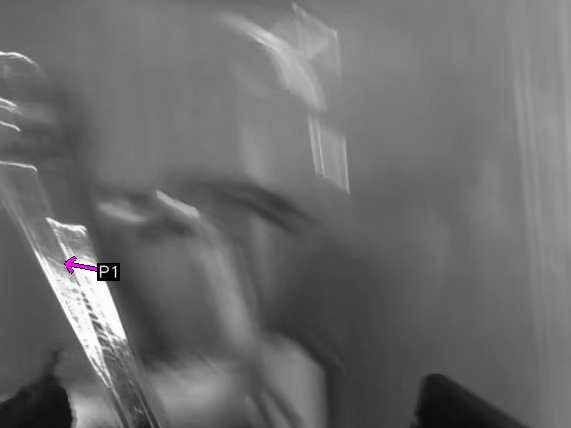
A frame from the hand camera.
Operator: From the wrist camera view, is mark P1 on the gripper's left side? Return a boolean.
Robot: true
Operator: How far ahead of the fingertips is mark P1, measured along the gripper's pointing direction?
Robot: 5.8cm
